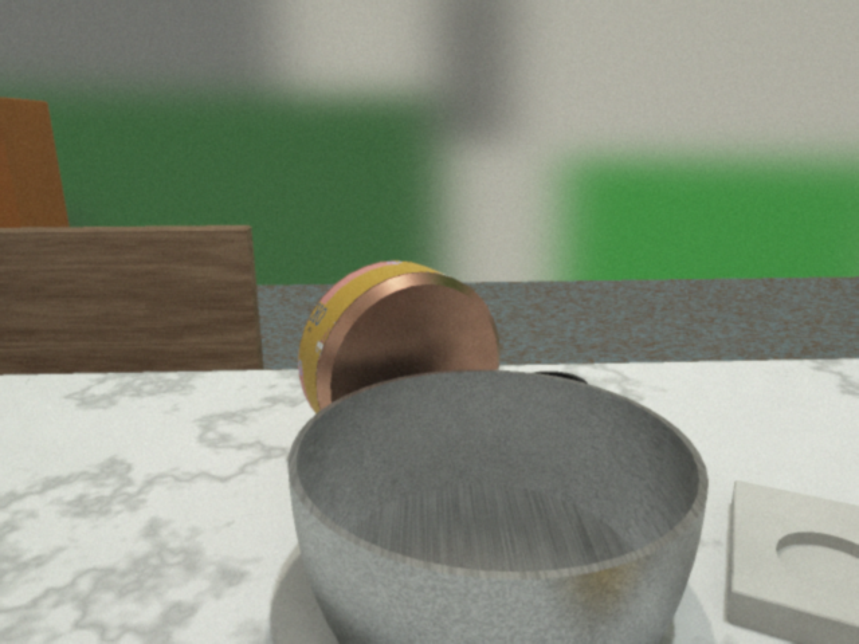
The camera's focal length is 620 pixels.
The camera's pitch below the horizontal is 17°.
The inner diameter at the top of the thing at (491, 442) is 12 cm.
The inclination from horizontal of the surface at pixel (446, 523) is 0°.
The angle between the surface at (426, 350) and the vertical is 0°.
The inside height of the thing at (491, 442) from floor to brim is 5 cm.
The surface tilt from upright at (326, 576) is 4°.
